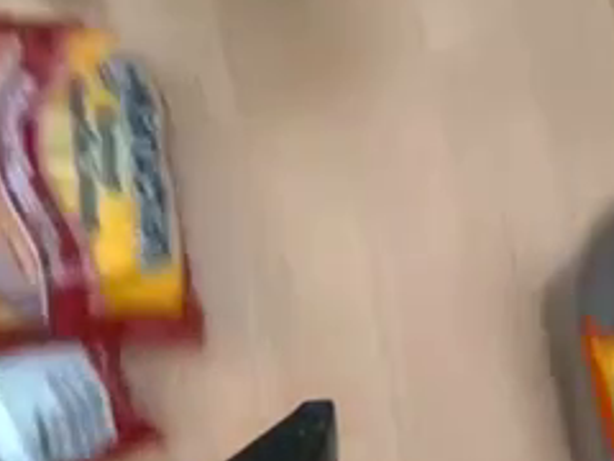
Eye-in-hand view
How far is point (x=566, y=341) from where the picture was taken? 14 in, roughly.
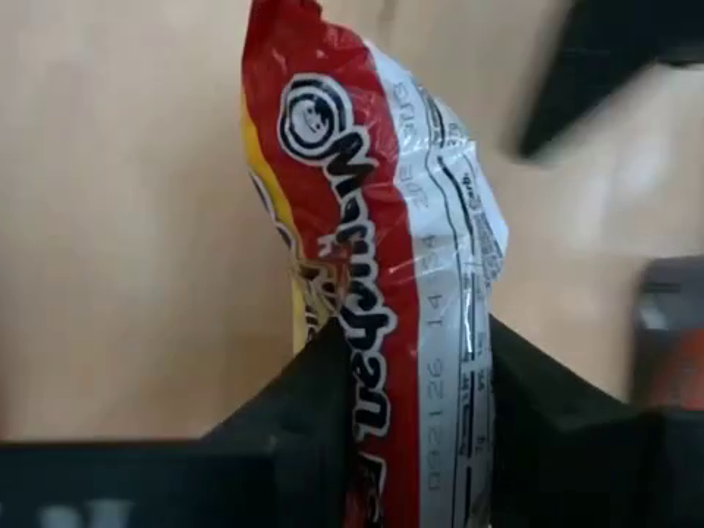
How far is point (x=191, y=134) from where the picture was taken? 5 in, roughly.
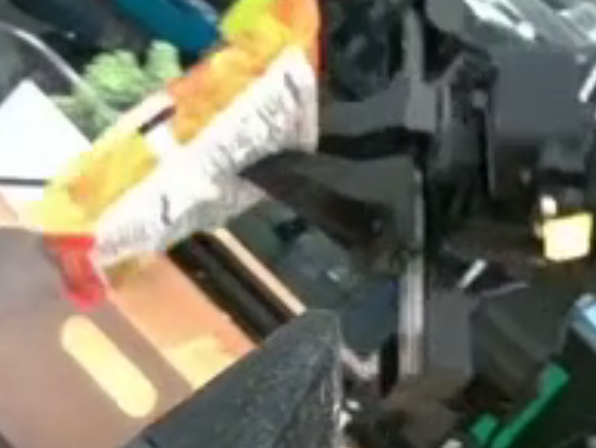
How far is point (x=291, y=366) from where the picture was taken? 4 in, roughly.
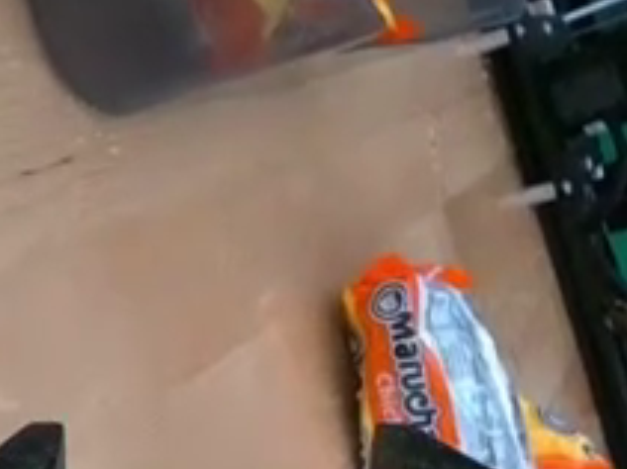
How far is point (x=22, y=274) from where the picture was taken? 8 in, roughly.
